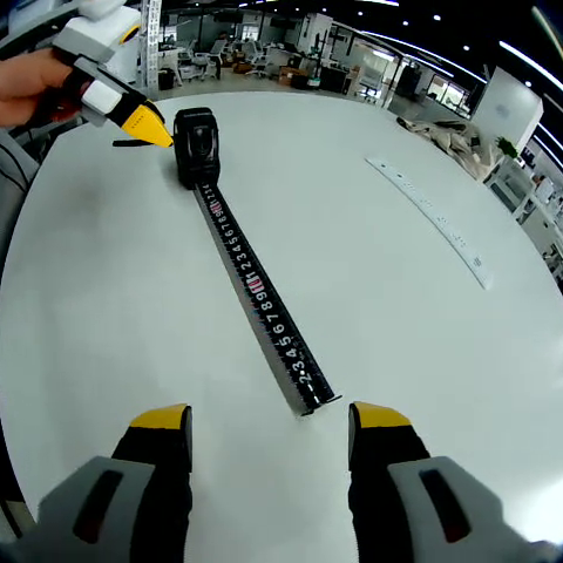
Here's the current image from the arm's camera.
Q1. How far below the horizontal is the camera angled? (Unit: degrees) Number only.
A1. 55

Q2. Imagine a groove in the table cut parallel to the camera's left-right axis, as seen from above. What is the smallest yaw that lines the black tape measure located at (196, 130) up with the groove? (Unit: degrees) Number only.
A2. 64

